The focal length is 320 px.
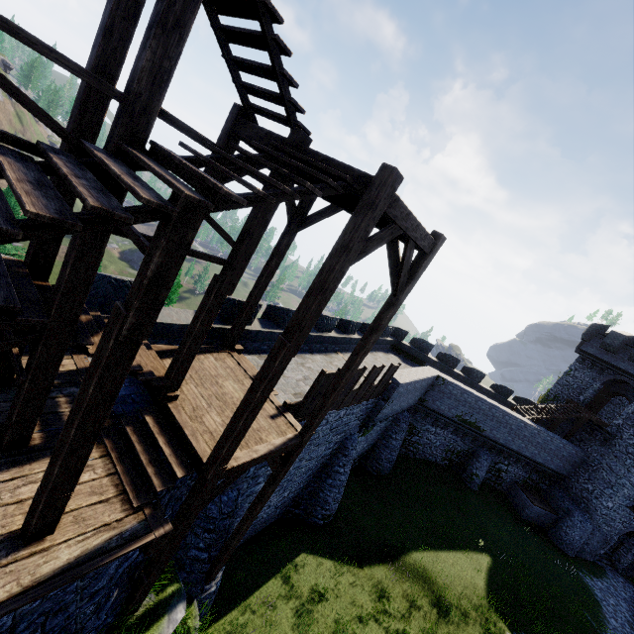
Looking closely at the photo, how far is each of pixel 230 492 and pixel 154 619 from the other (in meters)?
3.17

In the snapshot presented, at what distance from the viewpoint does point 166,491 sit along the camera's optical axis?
264 inches

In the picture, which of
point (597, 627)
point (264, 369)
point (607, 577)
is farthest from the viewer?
point (607, 577)

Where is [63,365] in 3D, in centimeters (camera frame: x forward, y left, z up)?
(715, 571, -108)

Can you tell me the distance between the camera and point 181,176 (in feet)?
12.1

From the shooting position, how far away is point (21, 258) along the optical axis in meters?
37.6

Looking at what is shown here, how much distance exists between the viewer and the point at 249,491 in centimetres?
1123

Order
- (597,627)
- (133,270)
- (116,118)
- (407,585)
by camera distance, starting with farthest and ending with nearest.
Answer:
1. (133,270)
2. (597,627)
3. (407,585)
4. (116,118)

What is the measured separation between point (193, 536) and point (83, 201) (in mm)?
10356

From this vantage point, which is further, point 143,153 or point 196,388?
point 196,388

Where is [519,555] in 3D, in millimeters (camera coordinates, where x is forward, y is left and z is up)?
(20641, -13191, -15513)

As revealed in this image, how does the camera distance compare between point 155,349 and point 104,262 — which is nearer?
point 155,349

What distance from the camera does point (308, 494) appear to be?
16688 mm

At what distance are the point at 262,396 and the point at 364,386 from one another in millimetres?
8716

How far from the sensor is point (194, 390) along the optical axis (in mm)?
7730

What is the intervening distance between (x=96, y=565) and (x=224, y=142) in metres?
7.40

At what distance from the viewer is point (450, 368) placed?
90.4 feet

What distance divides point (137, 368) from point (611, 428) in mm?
35172

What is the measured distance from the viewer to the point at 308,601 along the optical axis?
12945 mm

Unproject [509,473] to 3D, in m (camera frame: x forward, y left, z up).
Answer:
(27.23, -16.55, -13.40)

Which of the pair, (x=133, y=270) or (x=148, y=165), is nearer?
(x=148, y=165)

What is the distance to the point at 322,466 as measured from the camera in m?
16.6

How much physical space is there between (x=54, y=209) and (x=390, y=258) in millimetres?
6382
